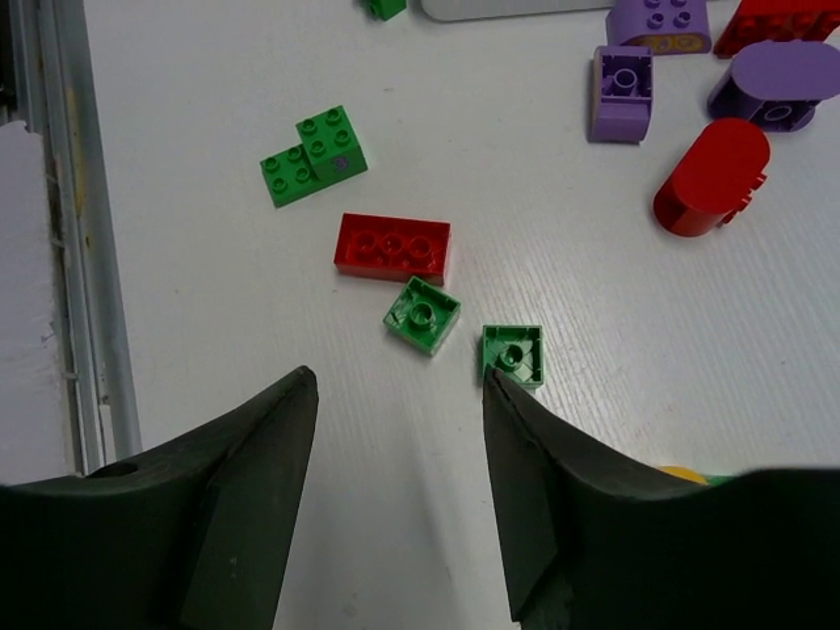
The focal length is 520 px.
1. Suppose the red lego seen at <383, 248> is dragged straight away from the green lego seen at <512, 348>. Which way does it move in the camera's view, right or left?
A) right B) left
B) left
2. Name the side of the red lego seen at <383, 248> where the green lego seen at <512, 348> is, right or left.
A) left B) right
B) right
